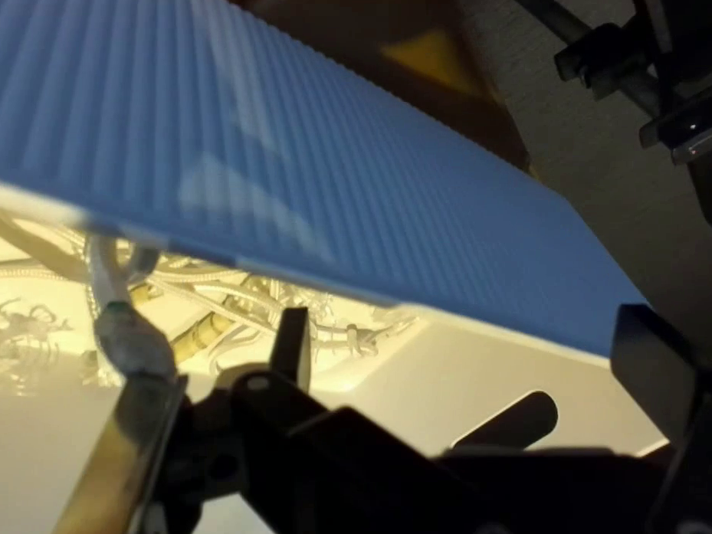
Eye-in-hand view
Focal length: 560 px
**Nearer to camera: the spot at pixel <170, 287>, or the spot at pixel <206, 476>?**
the spot at pixel <206, 476>

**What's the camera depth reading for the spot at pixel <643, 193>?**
59.9 inches

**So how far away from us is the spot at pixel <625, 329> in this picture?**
6.1 inches

